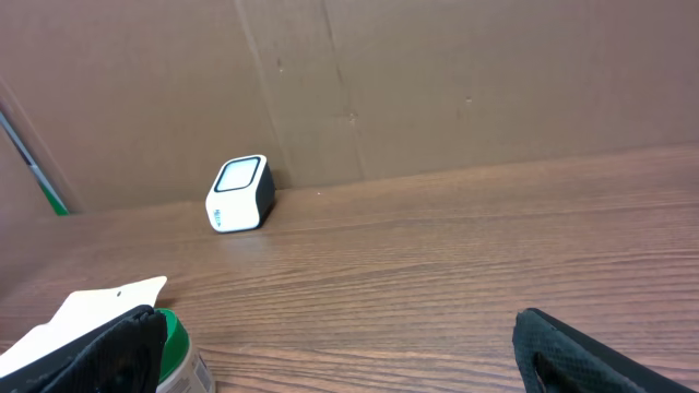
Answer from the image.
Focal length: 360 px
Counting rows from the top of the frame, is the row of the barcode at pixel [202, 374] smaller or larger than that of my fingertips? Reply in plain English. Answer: The row number is larger for the barcode at pixel [202, 374].
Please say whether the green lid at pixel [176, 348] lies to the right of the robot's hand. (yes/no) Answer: No
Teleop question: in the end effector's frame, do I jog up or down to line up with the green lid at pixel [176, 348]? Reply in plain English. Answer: For pointing at the green lid at pixel [176, 348], the required vertical shift in the tool frame is down.
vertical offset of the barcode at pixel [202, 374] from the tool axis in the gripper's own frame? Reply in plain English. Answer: In gripper coordinates, the vertical correction needed to align with the barcode at pixel [202, 374] is 18.3 centimeters down.
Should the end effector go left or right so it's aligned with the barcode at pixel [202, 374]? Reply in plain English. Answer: To grasp the barcode at pixel [202, 374], the jaws have to slide left.
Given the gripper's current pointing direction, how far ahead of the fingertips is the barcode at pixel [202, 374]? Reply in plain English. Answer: Counting only the direction the gripper points, the barcode at pixel [202, 374] is ahead of the jaw tips by 12.9 centimeters.
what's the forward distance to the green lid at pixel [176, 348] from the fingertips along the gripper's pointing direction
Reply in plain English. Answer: The along-axis distance from the fingertips to the green lid at pixel [176, 348] works out to 11.8 centimeters.
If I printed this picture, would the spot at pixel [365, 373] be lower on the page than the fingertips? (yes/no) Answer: Yes.
